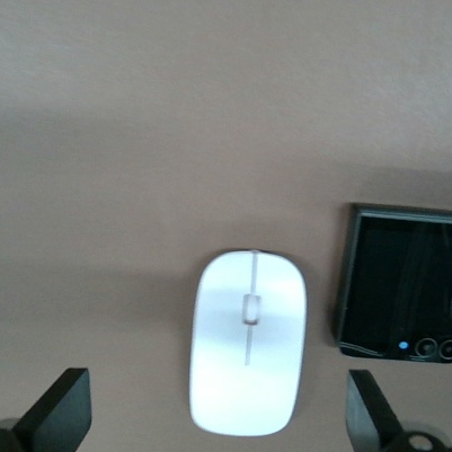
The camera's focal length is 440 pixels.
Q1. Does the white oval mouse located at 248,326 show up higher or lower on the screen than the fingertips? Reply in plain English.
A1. In the frame, the white oval mouse located at 248,326 appears higher than the fingertips.

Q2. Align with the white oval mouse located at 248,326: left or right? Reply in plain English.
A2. I'd say right.

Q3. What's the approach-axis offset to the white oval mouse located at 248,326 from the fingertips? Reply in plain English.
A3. Roughly 5.7 centimetres ahead of the tips.

